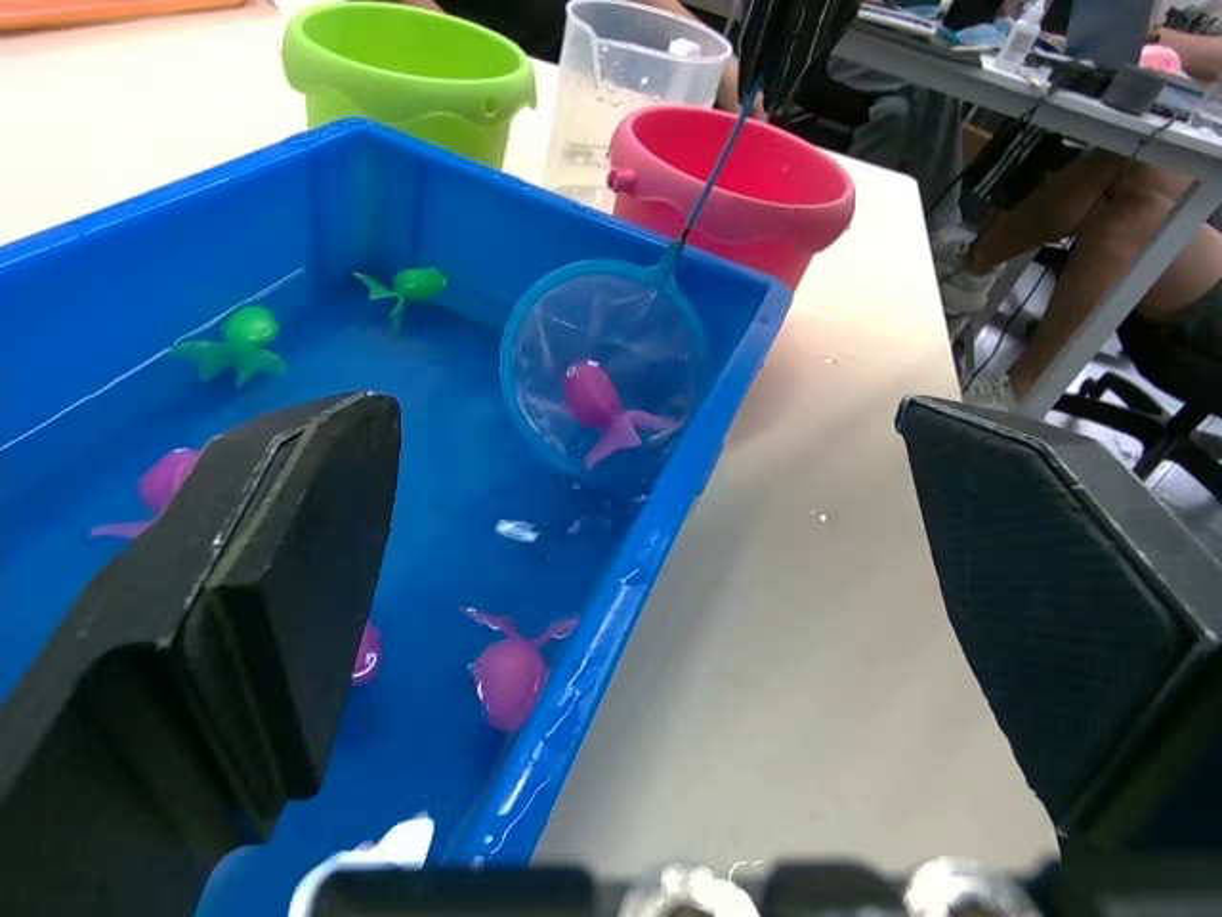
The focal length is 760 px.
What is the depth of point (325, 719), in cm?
7.1
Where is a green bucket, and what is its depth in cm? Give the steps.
Position in the image: (451, 86)
Edges: (284, 48), (532, 104)
Span in the image = √((532 − 284)² + (104 − 48)²) = 254 px
Real span ≈ 11.0 cm
Depth = focal length × real span / span in the image = 760 × 11.0 / 254 = 32.9 cm
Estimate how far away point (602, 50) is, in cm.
39.8
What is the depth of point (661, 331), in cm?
26.2
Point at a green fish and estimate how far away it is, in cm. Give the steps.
Position in the image: (252, 325)
Edges: (199, 376), (277, 331)
Span in the image = √((277 − 199)² + (376 − 331)²) = 90 px
Real span ≈ 3.2 cm
Depth = focal length × real span / span in the image = 760 × 3.2 / 90 = 27.0 cm
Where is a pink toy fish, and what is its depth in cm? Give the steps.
Position in the image: (592, 396)
Edges: (590, 359), (631, 445)
Span in the image = √((631 − 590)² + (445 − 359)²) = 95 px
Real span ≈ 3.3 cm
Depth = focal length × real span / span in the image = 760 × 3.3 / 95 = 26.4 cm
